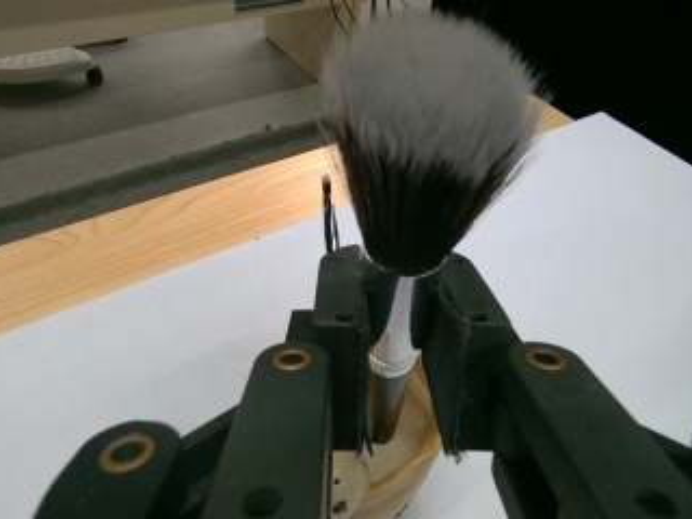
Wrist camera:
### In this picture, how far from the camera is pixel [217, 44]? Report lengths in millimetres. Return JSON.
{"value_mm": 1903}

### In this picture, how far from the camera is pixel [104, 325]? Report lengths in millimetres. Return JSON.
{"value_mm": 269}

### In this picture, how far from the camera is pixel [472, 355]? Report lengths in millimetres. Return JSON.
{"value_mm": 77}

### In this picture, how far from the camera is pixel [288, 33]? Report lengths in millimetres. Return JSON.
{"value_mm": 1807}

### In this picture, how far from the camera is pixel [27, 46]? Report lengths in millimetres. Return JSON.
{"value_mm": 1071}

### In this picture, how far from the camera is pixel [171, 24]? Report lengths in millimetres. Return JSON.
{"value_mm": 1214}

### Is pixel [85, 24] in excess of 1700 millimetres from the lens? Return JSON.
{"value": false}

